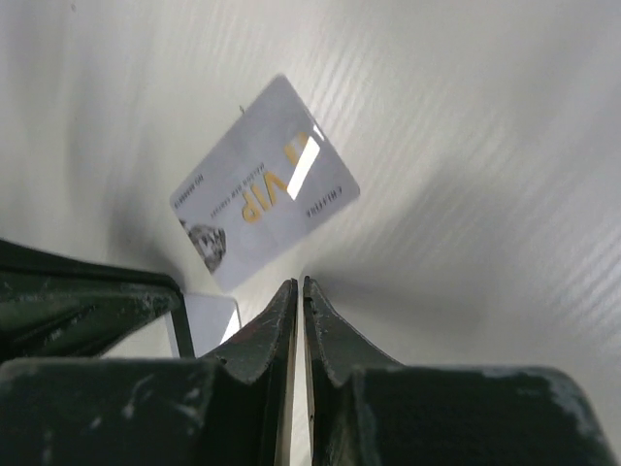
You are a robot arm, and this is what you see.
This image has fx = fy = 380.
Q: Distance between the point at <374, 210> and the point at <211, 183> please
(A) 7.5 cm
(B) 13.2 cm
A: A
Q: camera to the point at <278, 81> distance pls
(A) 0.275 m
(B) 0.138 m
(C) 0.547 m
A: B
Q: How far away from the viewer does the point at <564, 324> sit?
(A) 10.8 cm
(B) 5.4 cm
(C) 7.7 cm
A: A
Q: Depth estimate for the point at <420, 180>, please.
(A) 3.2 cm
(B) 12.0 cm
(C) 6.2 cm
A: B
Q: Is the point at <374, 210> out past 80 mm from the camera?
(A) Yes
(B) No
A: A
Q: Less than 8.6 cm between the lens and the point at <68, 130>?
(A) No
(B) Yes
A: A
